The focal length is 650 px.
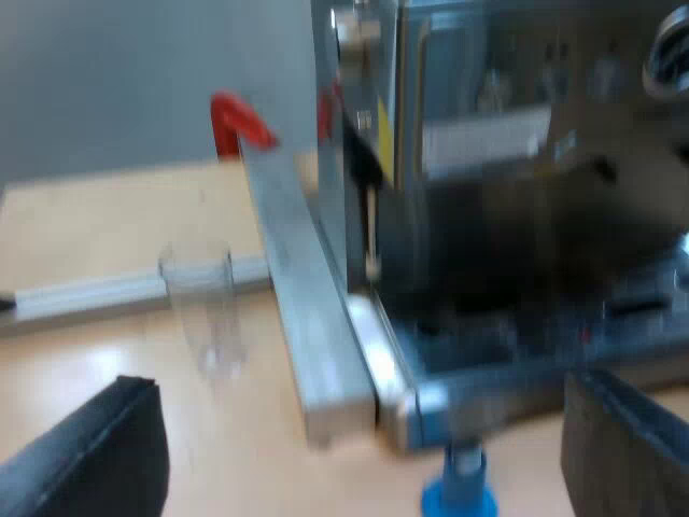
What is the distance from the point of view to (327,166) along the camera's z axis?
0.53 metres

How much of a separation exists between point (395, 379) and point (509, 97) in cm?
21.9

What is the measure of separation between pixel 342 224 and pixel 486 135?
189 millimetres

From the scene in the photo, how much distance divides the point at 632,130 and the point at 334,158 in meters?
0.22

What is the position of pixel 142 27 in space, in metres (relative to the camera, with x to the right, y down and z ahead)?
(-0.298, -0.350, 0.931)

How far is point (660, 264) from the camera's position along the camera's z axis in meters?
0.55

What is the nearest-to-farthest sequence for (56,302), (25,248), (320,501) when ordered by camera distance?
(320,501) → (56,302) → (25,248)

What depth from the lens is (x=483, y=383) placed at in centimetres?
45.7

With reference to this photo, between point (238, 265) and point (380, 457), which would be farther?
point (238, 265)

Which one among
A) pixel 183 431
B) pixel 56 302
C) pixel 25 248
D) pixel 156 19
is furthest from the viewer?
pixel 156 19

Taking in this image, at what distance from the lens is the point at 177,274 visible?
19.87 inches

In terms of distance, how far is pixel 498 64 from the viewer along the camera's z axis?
1.031 ft

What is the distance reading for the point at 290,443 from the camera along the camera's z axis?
493 mm

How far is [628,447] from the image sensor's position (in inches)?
3.91

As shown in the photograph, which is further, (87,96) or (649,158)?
(87,96)

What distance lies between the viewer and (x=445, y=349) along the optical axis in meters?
0.48

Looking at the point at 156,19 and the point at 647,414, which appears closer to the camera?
the point at 647,414

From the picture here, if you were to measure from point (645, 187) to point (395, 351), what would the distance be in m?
0.26

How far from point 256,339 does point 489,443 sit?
220 mm

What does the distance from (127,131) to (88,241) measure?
34.8 cm

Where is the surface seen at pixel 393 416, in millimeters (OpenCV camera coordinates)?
(28, 98, 452)

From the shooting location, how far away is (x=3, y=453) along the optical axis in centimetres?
49.9

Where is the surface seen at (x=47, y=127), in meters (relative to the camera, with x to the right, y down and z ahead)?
(-0.452, -0.218, 0.975)
